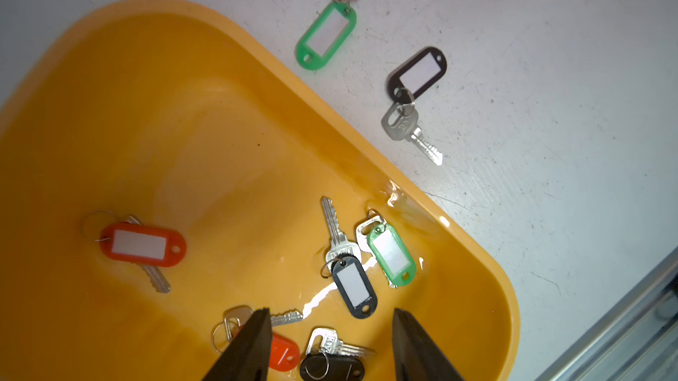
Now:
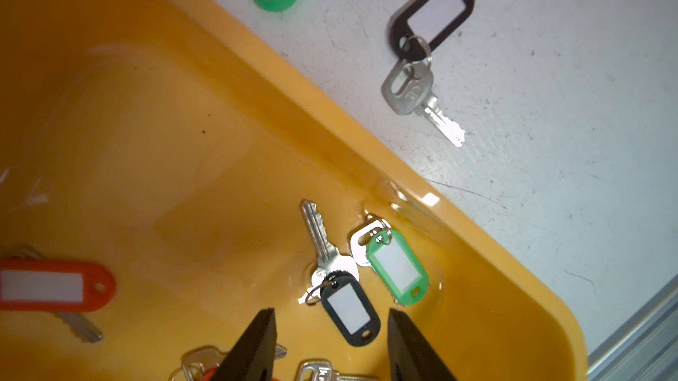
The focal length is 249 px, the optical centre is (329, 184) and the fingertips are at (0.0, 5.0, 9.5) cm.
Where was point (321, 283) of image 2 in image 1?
[332, 261]
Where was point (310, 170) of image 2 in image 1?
[329, 175]
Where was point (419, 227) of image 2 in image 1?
[409, 223]
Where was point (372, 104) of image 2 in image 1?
[374, 132]
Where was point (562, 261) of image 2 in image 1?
[529, 264]
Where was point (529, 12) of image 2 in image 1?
[487, 73]
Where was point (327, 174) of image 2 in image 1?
[341, 178]
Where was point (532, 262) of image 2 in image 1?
[503, 262]
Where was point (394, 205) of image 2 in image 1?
[390, 203]
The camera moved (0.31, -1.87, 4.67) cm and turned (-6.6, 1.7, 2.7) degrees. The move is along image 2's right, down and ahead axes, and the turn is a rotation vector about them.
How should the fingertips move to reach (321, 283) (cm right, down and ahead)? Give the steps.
Match in image 1: (332, 261)
Lens distortion: small
Corrected for the turn = (332, 261) rotated by (6.6, -1.7, -2.7) degrees = (327, 230)
Parallax in y = 230 - 283 = -53 px
Pixels from centre = 230 - 184 = 46 px
Depth = (focal length * move down - pixels from centre * move ahead) / parallax = (249 * (-1.87) - 46 * 4.67) / (-53) = (-465.63 - 214.82) / (-53) = -680.45 / (-53) = 12.8 cm
Right of the camera: about -0.4 cm
Down from the camera: about 4.8 cm
From the fingertips = (right, down, depth) - fingertips = (-0.4, 4.8, 12.8) - (0.0, 5.0, 9.5) = (-0.4, -0.2, 3.3) cm
Between the fingers? no
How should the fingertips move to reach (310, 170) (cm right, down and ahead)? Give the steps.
Match in image 1: (329, 175)
Lens distortion: small
Corrected for the turn = (329, 175) rotated by (6.6, -1.7, -2.7) degrees = (320, 146)
Parallax in y = 146 - 170 = -24 px
Pixels from centre = 146 - 184 = -38 px
Depth = (focal length * move down - pixels from centre * move ahead) / parallax = (249 * (-1.87) - (-38) * 4.67) / (-24) = (-465.63 - (-177.46)) / (-24) = -288.17 / (-24) = 12.0 cm
Right of the camera = (x - centre x) * depth / focal length = (310 - 329) * 12.0 / 249 = -0.9 cm
Down from the camera = (y - centre y) * depth / focal length = (170 - 184) * 12.0 / 249 = -0.7 cm
From the fingertips = (right, down, depth) - fingertips = (-0.9, -0.7, 12.0) - (0.0, 5.0, 9.5) = (-0.9, -5.7, 2.5) cm
Between the fingers? no
